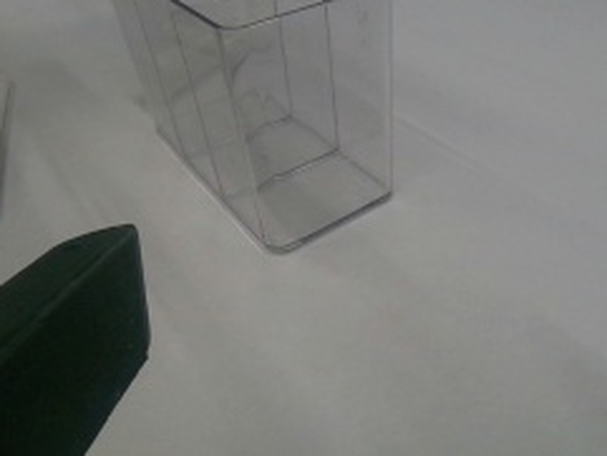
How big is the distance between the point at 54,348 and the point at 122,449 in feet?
0.326

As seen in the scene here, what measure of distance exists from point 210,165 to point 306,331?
81 millimetres

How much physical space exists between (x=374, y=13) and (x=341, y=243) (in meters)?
0.082

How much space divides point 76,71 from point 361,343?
0.275 metres

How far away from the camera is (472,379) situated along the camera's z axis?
6.09 inches

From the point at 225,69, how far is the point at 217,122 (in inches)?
1.30

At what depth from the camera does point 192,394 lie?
0.531 ft

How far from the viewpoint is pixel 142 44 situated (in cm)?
22.9

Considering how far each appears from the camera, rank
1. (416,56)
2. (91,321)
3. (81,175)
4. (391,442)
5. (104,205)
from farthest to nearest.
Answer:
1. (416,56)
2. (81,175)
3. (104,205)
4. (391,442)
5. (91,321)

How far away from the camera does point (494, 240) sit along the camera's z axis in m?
0.196

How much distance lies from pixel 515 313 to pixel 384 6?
4.16 inches

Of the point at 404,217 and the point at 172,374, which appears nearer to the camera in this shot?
the point at 172,374

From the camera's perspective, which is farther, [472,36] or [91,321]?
[472,36]

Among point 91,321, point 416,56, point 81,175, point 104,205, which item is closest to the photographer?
point 91,321

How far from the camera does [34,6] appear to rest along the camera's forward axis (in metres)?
0.457

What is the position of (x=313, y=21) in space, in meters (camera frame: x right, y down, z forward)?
(0.003, -0.060, 0.156)

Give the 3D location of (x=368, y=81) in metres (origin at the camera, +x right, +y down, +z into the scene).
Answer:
(0.022, -0.049, 0.181)

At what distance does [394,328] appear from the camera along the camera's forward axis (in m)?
0.171

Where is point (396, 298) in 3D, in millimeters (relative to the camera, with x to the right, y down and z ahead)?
(31, 23, 181)

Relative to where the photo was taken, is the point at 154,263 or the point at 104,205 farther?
the point at 104,205

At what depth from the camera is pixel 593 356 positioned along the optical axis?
0.155 meters

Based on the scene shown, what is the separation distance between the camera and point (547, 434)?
139mm

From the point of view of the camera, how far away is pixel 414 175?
0.759 ft
